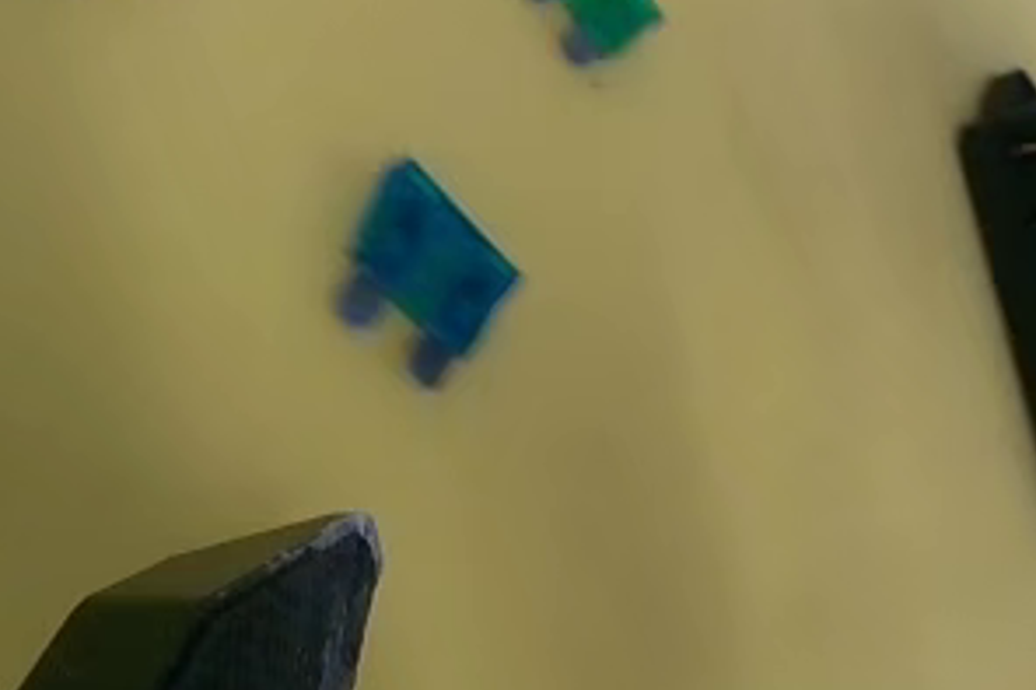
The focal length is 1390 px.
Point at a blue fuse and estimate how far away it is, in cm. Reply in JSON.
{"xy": [421, 260], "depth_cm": 13.9}
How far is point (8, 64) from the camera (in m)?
0.11
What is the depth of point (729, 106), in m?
0.20
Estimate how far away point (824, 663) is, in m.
0.19
